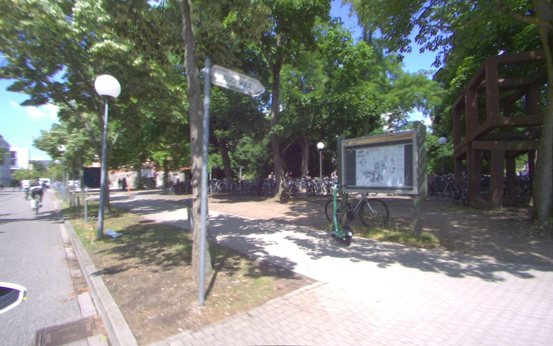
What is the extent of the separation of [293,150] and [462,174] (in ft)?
76.3

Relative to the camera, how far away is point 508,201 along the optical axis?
1003 centimetres

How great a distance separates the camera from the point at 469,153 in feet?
35.4

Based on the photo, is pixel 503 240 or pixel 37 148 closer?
pixel 503 240

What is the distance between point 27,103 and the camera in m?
11.7

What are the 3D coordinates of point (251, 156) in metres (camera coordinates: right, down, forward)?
(-3.46, -2.82, 38.17)

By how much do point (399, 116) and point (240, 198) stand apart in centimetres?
2337

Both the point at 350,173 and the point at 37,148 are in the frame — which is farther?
the point at 37,148

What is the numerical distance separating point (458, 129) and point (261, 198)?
34.7ft

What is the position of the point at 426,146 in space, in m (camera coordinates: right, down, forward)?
(2.89, -0.58, 5.45)

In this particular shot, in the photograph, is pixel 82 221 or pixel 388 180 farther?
pixel 82 221

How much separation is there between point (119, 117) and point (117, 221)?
6.17 metres

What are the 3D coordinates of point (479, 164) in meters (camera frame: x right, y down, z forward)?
(7.31, -0.49, 10.17)

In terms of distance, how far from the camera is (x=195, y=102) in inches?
151

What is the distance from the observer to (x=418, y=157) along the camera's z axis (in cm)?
555

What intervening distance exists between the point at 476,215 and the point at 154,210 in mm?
12045

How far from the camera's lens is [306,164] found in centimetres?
3077

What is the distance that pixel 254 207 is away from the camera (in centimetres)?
1232

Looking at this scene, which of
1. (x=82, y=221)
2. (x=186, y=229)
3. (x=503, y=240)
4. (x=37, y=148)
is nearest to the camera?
(x=503, y=240)

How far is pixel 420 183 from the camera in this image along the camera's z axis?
5.64m

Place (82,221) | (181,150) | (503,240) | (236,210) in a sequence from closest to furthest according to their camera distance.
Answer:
(503,240) → (82,221) → (236,210) → (181,150)

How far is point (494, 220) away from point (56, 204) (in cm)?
2230

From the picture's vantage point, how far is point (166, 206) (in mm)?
14245
